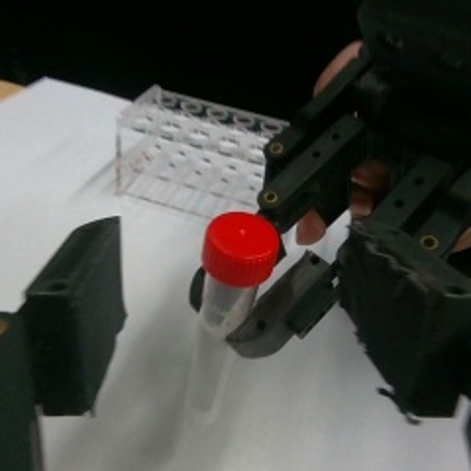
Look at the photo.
Please check if the red cap's width goes beyond 0.4 in. Answer in JSON. -> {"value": true}
What's the depth of the red cap in this frame? (Unit: inches) Answer in JSON. -> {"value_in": 4.6}
